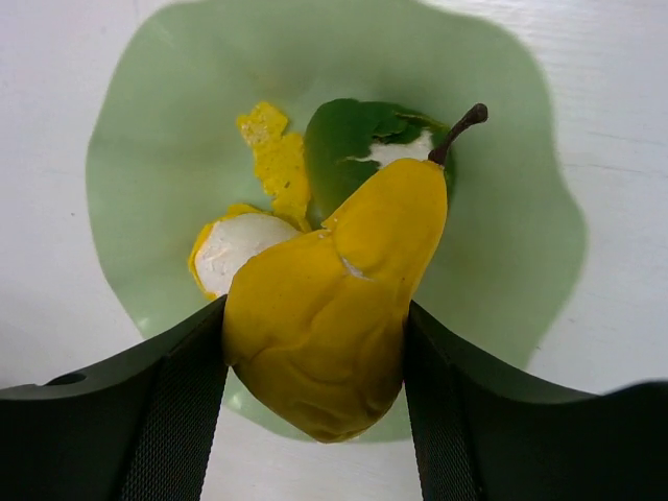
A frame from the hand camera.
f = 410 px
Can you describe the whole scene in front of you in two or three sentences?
My two black gripper fingers are holding a yellow pear with a dark stem. Beneath it is a pale green dish with a wavy edge, holding a green rounded object and a yellow one, both with their coating peeled away to show white. The dish rests on a white surface.
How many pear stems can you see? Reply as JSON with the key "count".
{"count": 1}
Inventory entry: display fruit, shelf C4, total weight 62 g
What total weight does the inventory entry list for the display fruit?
The entry lists a total weight of 62 g.
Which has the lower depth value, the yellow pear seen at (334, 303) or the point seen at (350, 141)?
The yellow pear
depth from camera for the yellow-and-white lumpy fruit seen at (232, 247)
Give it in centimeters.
20.5 centimetres
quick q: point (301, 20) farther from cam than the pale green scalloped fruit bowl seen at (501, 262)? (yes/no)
No
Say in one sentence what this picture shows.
It shows a gripper holding an artificial-looking yellow pear above a pale green dish with other peeling, fruit-like objects in it.
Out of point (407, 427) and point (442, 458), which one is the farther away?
Point (407, 427)
